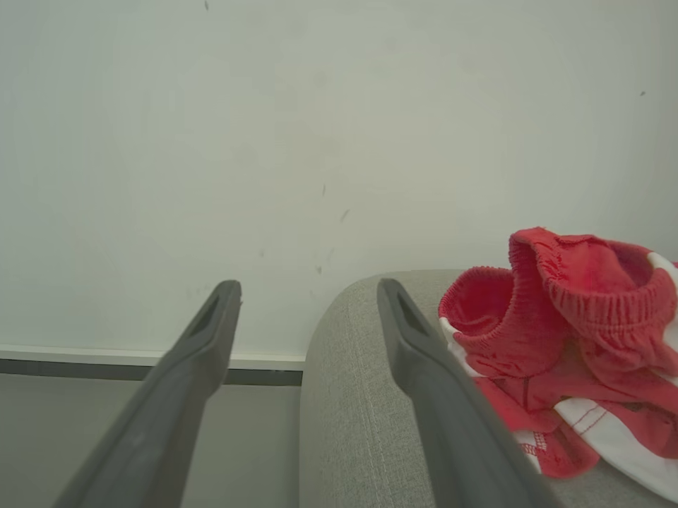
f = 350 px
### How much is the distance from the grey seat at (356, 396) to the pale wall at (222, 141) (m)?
Roughly 0.368 m.

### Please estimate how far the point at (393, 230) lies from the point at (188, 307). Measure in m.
Roughly 0.356 m.

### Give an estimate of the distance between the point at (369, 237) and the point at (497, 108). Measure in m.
Roughly 0.238 m.

